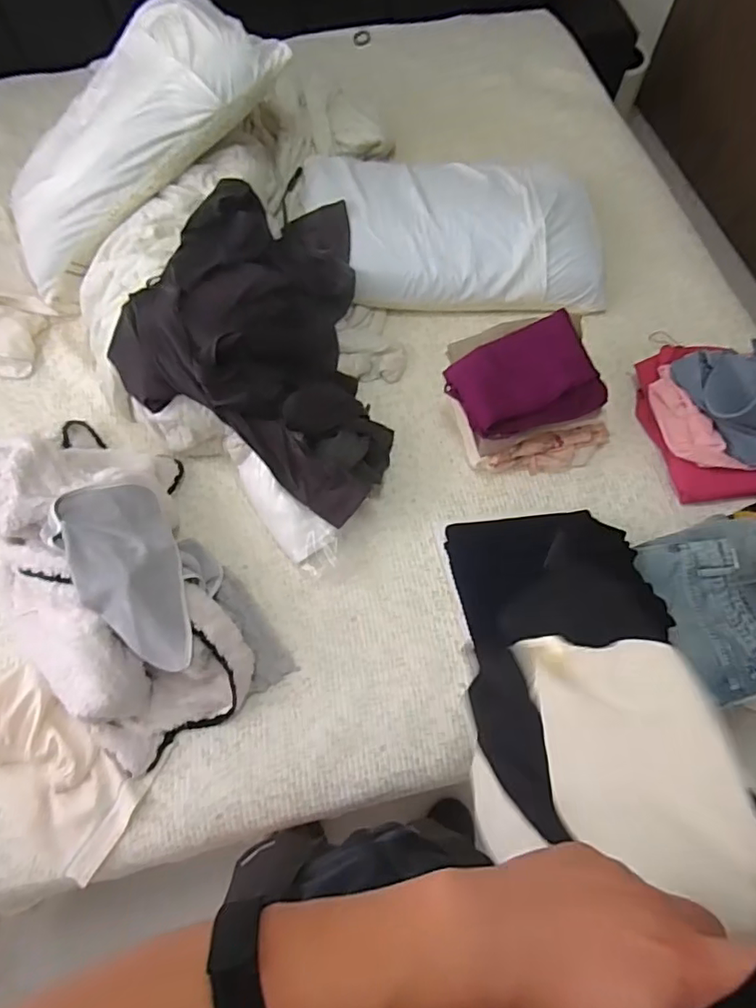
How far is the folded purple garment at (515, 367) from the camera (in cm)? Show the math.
Endpoints: (448, 395), (580, 337)
Actual span: about 25.1 cm
Span in the image = sqrt((580 - 448)^2 + (395 - 337)^2) = 144 px
Focal length: about 540 px
Distance from the camera = focal length * actual span / span in the image = 540 * 25.1 / 144 = 94.1 cm
